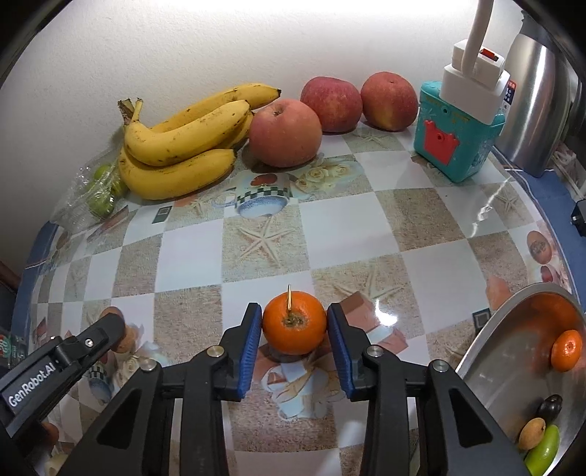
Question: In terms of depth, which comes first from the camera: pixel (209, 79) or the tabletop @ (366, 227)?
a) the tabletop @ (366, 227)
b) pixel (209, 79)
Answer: a

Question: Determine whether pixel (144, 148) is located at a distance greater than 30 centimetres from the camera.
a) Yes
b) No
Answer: b

